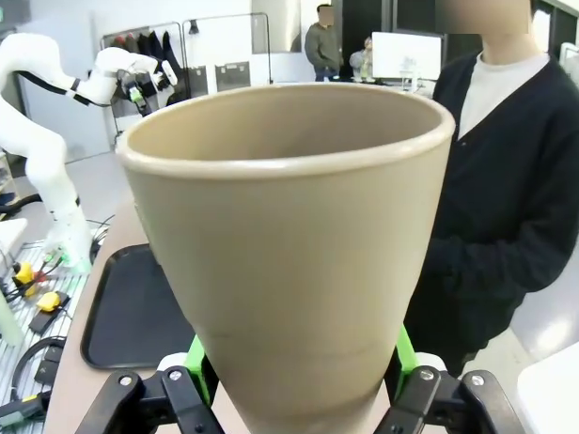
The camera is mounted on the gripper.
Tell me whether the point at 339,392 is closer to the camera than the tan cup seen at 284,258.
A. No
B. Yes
A.
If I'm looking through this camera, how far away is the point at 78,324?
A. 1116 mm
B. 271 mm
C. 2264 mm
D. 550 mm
D.
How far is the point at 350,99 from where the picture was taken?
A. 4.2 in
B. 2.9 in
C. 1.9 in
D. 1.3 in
A.
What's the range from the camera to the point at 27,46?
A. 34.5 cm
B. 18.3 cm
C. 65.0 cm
C.
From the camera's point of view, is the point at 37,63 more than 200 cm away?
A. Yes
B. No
B.
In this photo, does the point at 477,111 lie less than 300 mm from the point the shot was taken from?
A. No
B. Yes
A.
